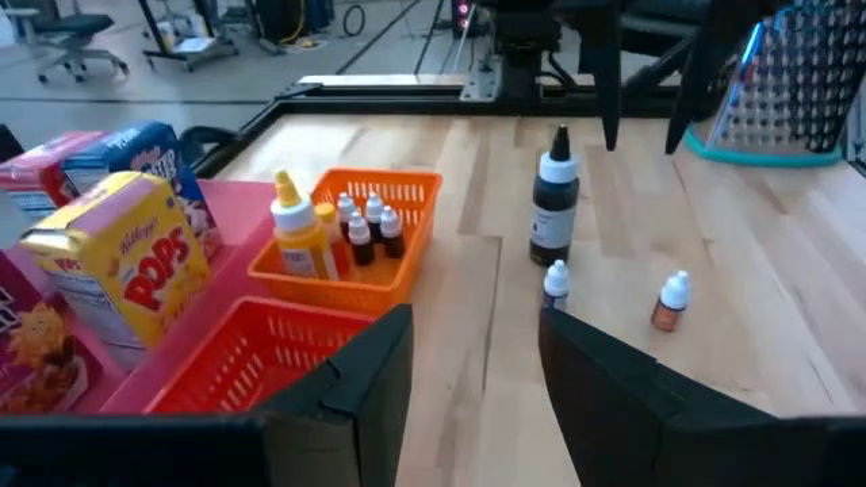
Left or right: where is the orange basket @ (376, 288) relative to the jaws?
Left, I think.
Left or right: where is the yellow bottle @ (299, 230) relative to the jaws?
Left, I think.
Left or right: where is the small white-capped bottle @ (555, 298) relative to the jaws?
Right, I think.
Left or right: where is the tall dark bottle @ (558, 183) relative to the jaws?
Right, I think.
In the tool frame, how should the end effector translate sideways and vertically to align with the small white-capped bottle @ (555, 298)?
Shift 7.5 cm to the right and 8.7 cm down.
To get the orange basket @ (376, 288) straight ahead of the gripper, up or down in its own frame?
To aim directly at the orange basket @ (376, 288), the end effector must shift, in its own frame, down.
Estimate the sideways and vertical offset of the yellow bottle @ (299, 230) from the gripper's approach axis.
To center the yellow bottle @ (299, 230) on the tool axis, the gripper moves 10.4 cm to the left and 3.5 cm down.
